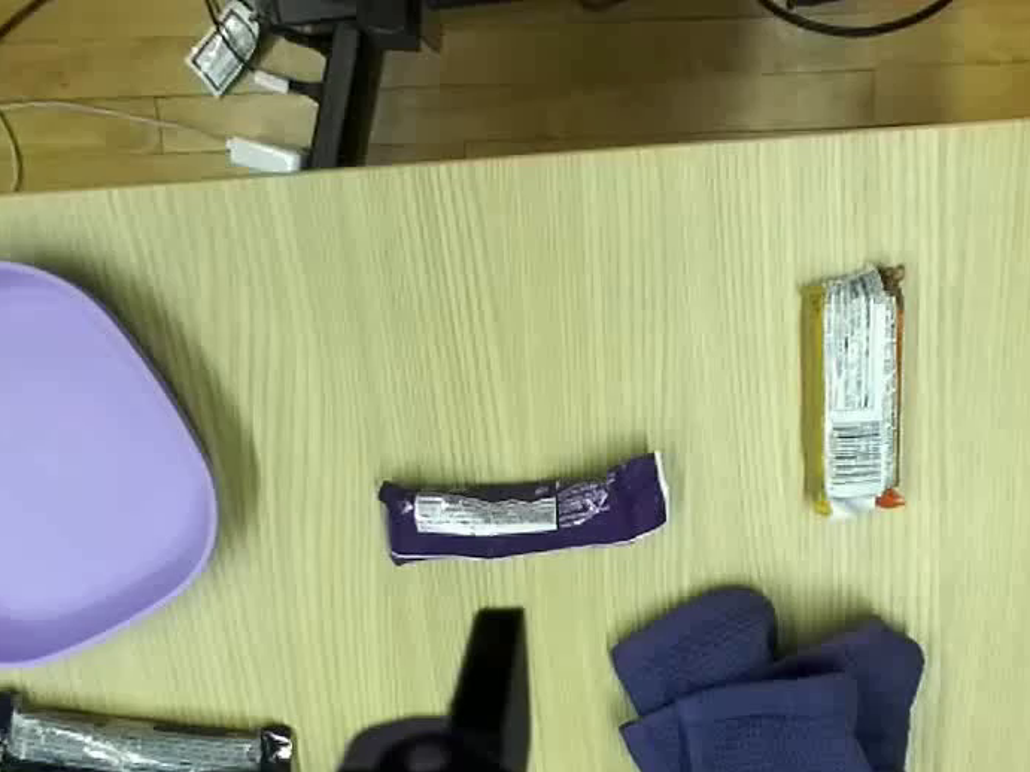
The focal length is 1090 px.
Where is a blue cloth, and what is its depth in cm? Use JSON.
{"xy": [796, 754], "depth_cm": 53.5}
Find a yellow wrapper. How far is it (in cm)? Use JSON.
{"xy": [853, 371], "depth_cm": 52.4}
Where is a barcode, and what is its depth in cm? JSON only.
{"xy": [857, 456], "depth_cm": 53.8}
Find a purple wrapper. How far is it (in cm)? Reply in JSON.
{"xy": [526, 514], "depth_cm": 53.7}
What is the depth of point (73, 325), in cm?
52.7
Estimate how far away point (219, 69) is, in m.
1.154
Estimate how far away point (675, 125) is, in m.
1.188
